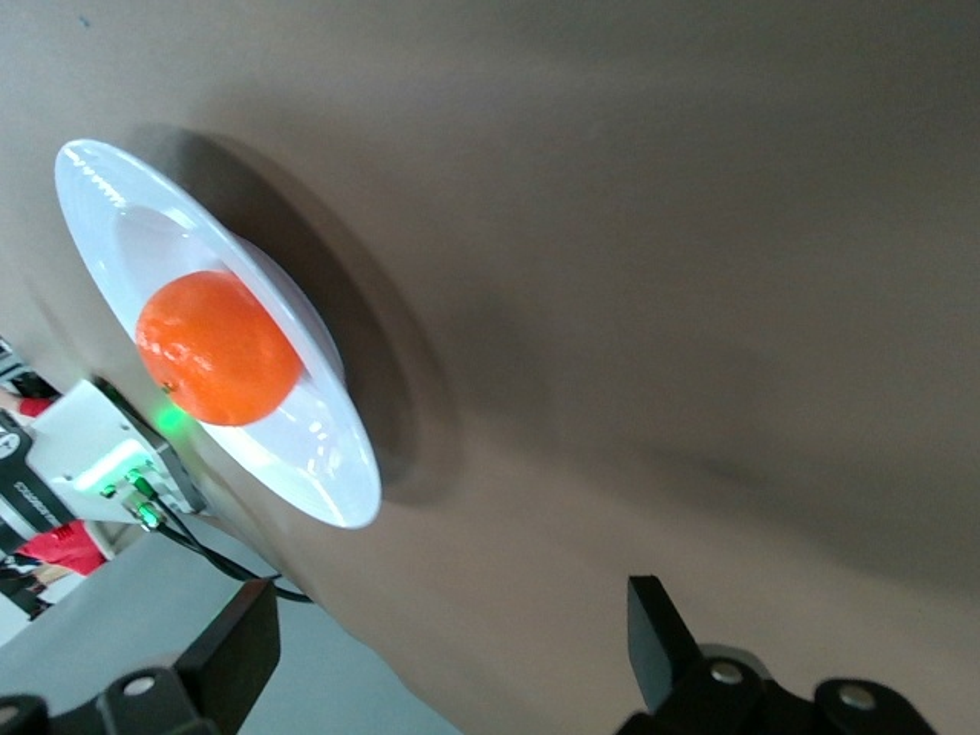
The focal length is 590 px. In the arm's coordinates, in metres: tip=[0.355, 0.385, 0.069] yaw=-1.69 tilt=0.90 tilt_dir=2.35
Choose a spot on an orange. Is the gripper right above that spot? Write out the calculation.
Orange: pixel (212, 348)
Going straight down, the gripper lands at: (583, 432)
Offset right in the picture: about -0.152 m
Offset up in the picture: about -0.010 m, after correcting for the viewing angle (in raw pixels, the point is above the landing spot)
Picture right, in the arm's axes = (cos(yaw), sin(yaw)) = (cos(-1.69), sin(-1.69)) = (-0.119, -0.993)
Picture up, in the arm's axes = (-sin(yaw), cos(yaw)) = (0.993, -0.119)
Move = offset right * picture right + offset up * picture up = -0.152 * (-0.119, -0.993) + (-0.010) * (0.993, -0.119) = (0.008, 0.152) m
Goal = tip + move = (0.355, 0.385) + (0.008, 0.152) = (0.363, 0.537) m
Distance to move = sqrt(0.008^2 + 0.152^2) = 0.152 m
Lined up (within 0.02 m)? 0.152 >= 0.02, so no
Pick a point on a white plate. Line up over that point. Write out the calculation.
White plate: pixel (141, 233)
Going straight down, the gripper lands at: (583, 432)
Offset right in the picture: about -0.229 m
Offset up in the picture: about 0.007 m
Picture right, in the arm's axes = (cos(yaw), sin(yaw)) = (cos(-1.69), sin(-1.69)) = (-0.119, -0.993)
Picture up, in the arm's axes = (-sin(yaw), cos(yaw)) = (0.993, -0.119)
Move = offset right * picture right + offset up * picture up = -0.229 * (-0.119, -0.993) + 0.007 * (0.993, -0.119) = (0.034, 0.227) m
Goal = tip + move = (0.355, 0.385) + (0.034, 0.227) = (0.389, 0.612) m
Distance to move = sqrt(0.034^2 + 0.227^2) = 0.230 m
Lined up to begin with (within 0.02 m)? 0.230 >= 0.02, so no
